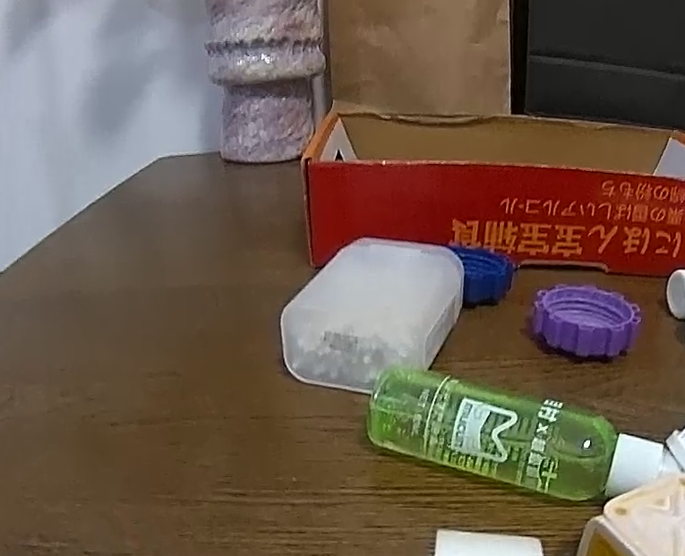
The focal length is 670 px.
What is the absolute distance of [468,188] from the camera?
1.320ft

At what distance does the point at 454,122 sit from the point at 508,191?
230 millimetres

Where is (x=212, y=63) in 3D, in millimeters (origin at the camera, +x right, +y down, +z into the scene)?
(-144, -244, 714)

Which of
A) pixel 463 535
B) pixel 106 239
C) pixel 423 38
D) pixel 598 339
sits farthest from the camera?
pixel 423 38

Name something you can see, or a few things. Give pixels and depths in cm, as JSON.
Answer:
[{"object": "brown wooden desk", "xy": [104, 366], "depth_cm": 32.6}, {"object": "green bottle", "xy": [493, 433], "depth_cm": 21.8}, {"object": "frosted plastic case", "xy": [372, 326], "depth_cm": 28.1}, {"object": "red cardboard box", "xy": [525, 223], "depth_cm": 40.9}, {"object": "cream plug adapter", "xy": [681, 541], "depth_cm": 15.5}, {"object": "blue cap", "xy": [489, 277], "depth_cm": 36.3}]

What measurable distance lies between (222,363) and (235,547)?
129 mm

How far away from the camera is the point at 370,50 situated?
748 millimetres

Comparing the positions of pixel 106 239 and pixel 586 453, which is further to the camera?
pixel 106 239

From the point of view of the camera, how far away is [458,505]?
0.726 feet

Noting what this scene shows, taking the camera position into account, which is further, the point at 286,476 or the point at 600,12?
the point at 600,12

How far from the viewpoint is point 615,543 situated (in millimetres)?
161

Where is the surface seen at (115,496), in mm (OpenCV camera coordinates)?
(-87, 79, 232)

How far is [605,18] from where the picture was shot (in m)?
0.65

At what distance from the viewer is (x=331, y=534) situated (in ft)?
0.69

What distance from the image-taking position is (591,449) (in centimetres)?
20.7

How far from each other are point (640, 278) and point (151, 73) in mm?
671

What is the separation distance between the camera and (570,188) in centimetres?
39.7

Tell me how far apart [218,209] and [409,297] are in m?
0.32
